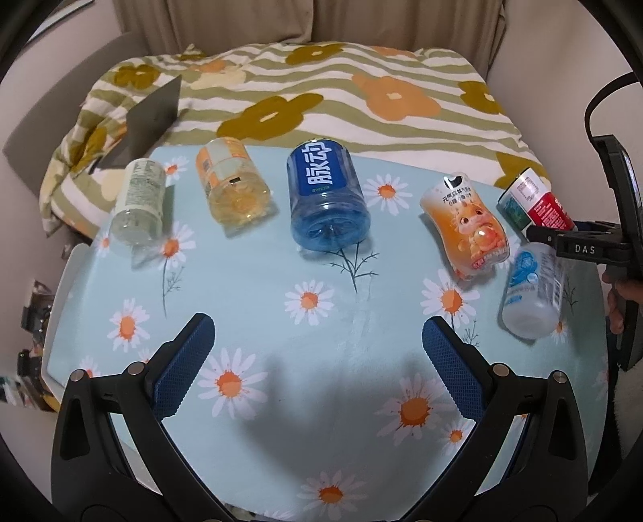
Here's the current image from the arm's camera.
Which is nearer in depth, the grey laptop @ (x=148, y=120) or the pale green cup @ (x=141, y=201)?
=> pale green cup
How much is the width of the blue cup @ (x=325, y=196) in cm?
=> 5.9
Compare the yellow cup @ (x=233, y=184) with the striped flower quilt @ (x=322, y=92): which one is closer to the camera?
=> yellow cup
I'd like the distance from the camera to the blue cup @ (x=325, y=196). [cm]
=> 18.1
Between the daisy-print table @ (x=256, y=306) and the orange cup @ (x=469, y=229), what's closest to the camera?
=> orange cup
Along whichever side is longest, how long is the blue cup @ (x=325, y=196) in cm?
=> 10.3
